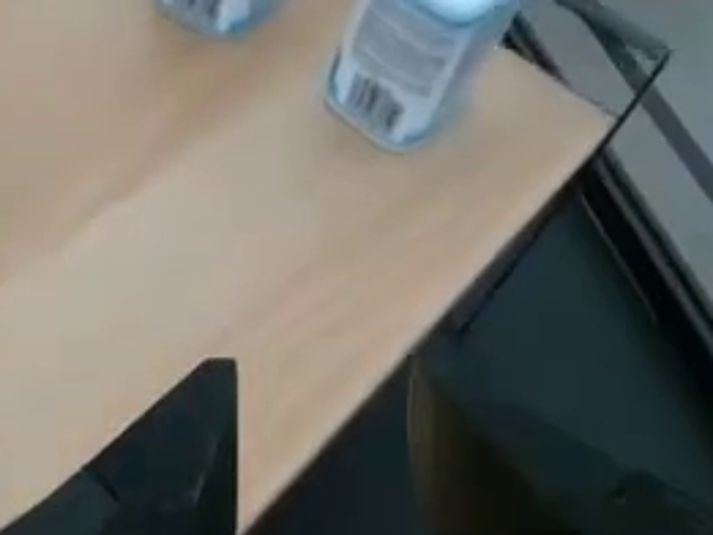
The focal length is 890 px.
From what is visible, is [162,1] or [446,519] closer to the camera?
[446,519]

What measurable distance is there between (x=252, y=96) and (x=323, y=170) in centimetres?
3.7

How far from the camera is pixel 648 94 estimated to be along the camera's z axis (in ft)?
6.771

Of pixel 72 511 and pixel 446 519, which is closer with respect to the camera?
pixel 72 511

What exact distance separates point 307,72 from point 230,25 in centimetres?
3.2

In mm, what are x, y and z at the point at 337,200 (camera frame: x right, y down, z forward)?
(-7, -21, 280)

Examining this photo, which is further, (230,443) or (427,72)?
(427,72)

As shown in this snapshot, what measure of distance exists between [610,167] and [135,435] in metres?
0.476

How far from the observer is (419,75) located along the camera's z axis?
269 millimetres

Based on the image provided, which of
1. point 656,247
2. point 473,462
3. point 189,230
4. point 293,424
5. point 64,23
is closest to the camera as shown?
point 473,462

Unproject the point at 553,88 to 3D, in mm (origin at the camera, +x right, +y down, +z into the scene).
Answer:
(72, -67, 340)

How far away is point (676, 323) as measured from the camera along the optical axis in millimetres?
477

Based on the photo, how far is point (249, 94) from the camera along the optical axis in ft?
0.975

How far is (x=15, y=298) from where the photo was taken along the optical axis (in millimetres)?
227

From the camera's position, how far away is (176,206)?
0.857 feet

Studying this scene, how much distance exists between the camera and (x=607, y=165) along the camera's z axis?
524mm

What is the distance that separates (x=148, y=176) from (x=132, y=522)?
211 mm

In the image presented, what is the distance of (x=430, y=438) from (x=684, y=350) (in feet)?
1.333

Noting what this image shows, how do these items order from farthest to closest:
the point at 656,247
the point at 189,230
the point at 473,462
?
the point at 656,247 > the point at 189,230 > the point at 473,462

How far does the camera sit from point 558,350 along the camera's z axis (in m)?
0.456

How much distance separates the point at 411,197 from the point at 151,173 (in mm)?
83

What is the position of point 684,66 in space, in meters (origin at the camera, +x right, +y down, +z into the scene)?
(0.752, -0.470, 2.166)

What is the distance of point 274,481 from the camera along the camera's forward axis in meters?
0.219
